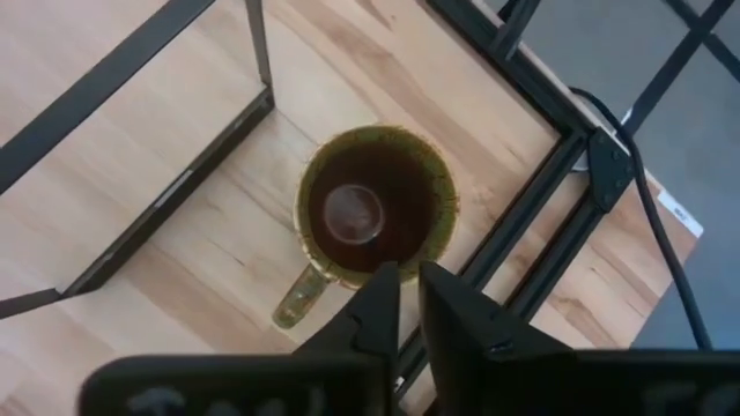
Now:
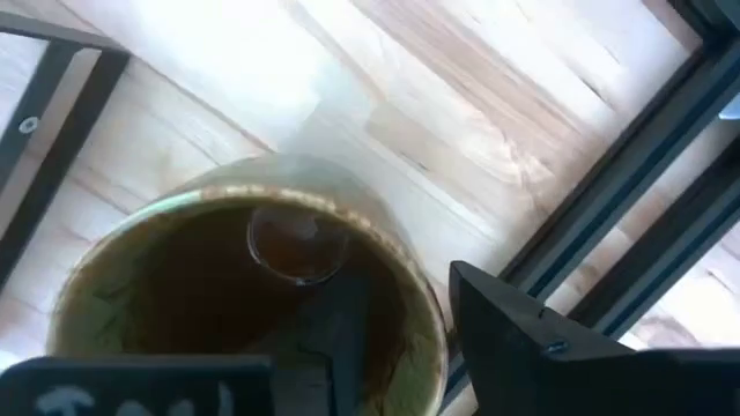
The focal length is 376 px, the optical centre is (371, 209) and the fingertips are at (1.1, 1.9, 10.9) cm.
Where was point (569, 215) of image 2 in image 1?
[505, 220]
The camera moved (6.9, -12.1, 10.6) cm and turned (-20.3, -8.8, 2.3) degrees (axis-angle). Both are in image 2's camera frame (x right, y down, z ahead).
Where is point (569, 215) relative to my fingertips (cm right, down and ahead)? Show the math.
Same point in image 1: (505, 220)
Lens distortion: small
Without the rotation = (505, 220) rotated by (20.3, 8.8, -2.3) degrees = (583, 70)
Shift in y = 70 − 215 = -145 px
Pixels from centre = 70 − 209 = -139 px
Depth = (focal length × move down − pixels from centre × move ahead) ÷ shift = (376 × (-12.1) − (-139) × 10.6) ÷ (-145) = (-4549.6 − (-1473.4)) ÷ (-145) = -3076.2 ÷ (-145) = 21.2 cm
Right of the camera = (x − centre x) × depth ÷ focal length = (569 − 371) × 21.2 ÷ 376 = 11.2 cm
Down from the camera = (y − centre y) × depth ÷ focal length = (215 − 209) × 21.2 ÷ 376 = 0.3 cm
From the fingertips = (right, down, depth) − fingertips = (11.2, 0.3, 21.2) − (1.1, 1.9, 10.9) = (10.1, -1.6, 10.3) cm
Would closing now pinch that exact spot? no
